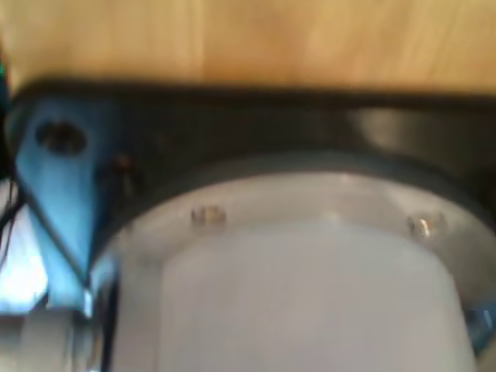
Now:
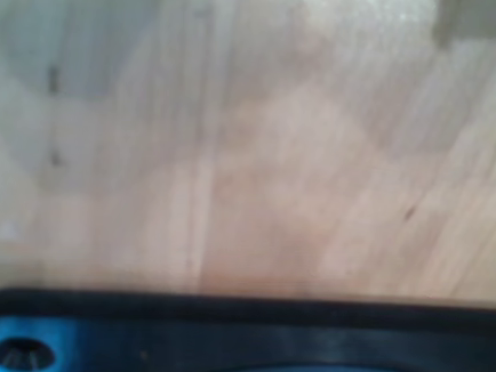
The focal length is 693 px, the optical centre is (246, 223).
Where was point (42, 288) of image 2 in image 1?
[72, 77]
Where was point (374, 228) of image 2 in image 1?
[351, 8]
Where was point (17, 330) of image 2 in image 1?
[54, 113]
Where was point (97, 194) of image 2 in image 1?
out of view
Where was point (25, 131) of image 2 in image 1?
out of view
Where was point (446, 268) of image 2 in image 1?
[420, 49]
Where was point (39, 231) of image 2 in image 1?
[64, 17]
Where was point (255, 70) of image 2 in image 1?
out of view
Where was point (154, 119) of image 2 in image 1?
out of view
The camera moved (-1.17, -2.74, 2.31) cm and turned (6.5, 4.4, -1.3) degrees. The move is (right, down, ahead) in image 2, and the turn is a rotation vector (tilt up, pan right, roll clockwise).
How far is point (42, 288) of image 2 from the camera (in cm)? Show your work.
In image 1: (72, 77)
Lens distortion: small
With the camera's turn undone = (72, 77) rotated by (-6.5, -4.4, 1.3) degrees = (20, 151)
Shift in y = 151 - 288 = -137 px
Pixels from centre = 151 - 223 = -72 px
Depth = (focal length · move down - pixels from centre · move ahead) / shift = (693 · (-2.74) - (-72) · 2.31) / (-137) = (-1898.82 - (-166.32)) / (-137) = -1732.5 / (-137) = 12.6 cm
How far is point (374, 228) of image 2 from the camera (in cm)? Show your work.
In image 1: (351, 8)
Lens distortion: small
With the camera's turn undone = (351, 8) rotated by (-6.5, -4.4, 1.3) degrees = (299, 95)
Shift in y = 95 - 228 = -133 px
Pixels from centre = 95 - 223 = -128 px
Depth = (focal length · move down - pixels from centre · move ahead) / shift = (693 · (-2.74) - (-128) · 2.31) / (-133) = (-1898.82 - (-295.68)) / (-133) = -1603.14 / (-133) = 12.1 cm
